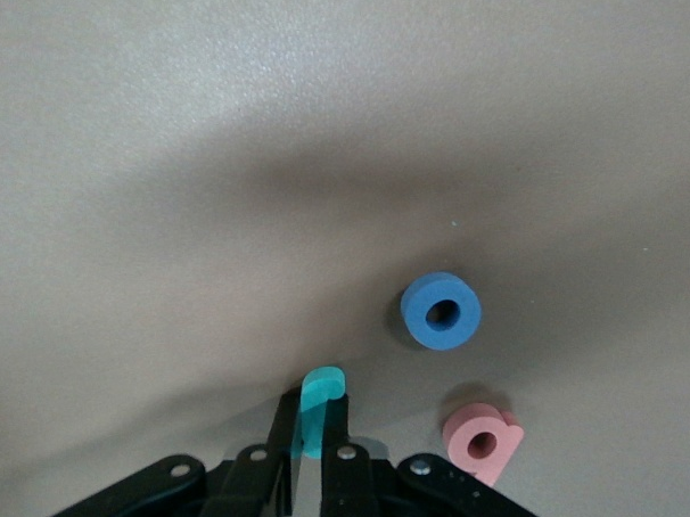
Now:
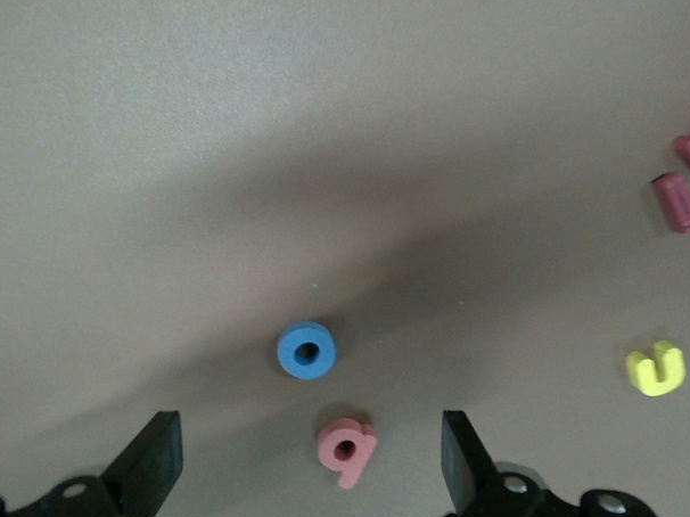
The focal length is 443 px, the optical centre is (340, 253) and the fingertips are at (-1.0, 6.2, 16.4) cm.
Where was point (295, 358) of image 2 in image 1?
[427, 322]
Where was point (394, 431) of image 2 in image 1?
[540, 421]
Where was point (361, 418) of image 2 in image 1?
[500, 404]
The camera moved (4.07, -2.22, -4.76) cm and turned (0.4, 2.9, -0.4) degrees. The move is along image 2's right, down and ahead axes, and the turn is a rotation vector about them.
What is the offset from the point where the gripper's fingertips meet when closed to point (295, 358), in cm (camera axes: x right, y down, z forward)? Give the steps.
Match in image 1: (427, 322)
Lens distortion: small
Corrected for the turn = (427, 322) rotated by (-0.4, -2.9, 0.4) degrees = (404, 325)
Shift in x = 404 - 295 = 109 px
Pixels from centre = 404 - 340 = 64 px
Depth = (focal length × move right - pixels from centre × move ahead) / shift = (443 × 4.07 - 64 × (-4.76)) / 109 = (1803.01 - (-304.64)) / 109 = 2107.65 / 109 = 19.3 cm
Right of the camera = (x - centre x) × depth / focal length = (295 - 340) × 19.3 / 443 = -2.0 cm
Down from the camera = (y - centre y) × depth / focal length = (358 - 253) × 19.3 / 443 = 4.6 cm
Offset = (right, down, depth) - fingertips = (-2.0, 4.6, 19.3) - (-1.0, 6.2, 16.4) = (-1.0, -1.6, 2.9) cm
Between the fingers? no
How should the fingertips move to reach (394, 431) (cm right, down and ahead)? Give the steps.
Match in image 1: (540, 421)
Lens distortion: small
Corrected for the turn = (540, 421) rotated by (-0.4, -2.9, 0.4) degrees = (513, 422)
Shift in x = 513 - 394 = 119 px
Pixels from centre = 513 - 340 = 173 px
Depth = (focal length × move right - pixels from centre × move ahead) / shift = (443 × 4.07 - 173 × (-4.76)) / 119 = (1803.01 - (-823.48)) / 119 = 2626.49 / 119 = 22.1 cm
Right of the camera = (x - centre x) × depth / focal length = (394 - 340) × 22.1 / 443 = 2.7 cm
Down from the camera = (y - centre y) × depth / focal length = (431 - 253) × 22.1 / 443 = 8.9 cm
Offset = (right, down, depth) - fingertips = (2.7, 8.9, 22.1) - (-1.0, 6.2, 16.4) = (3.7, 2.7, 5.7) cm
Between the fingers? no
